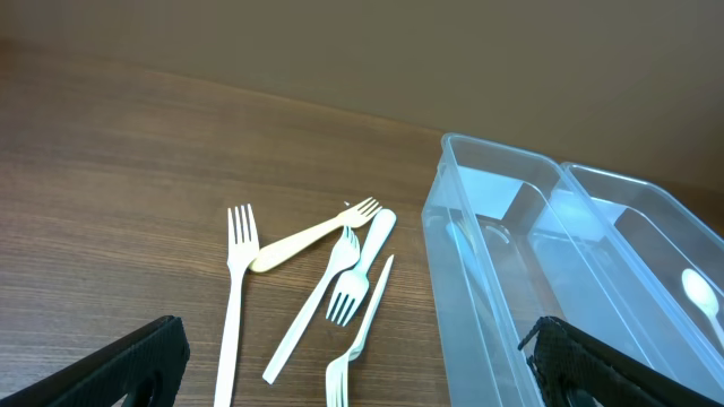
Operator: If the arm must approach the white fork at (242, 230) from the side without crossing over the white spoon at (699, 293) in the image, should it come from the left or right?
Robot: Left.
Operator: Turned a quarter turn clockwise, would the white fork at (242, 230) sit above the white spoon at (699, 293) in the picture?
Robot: Yes.
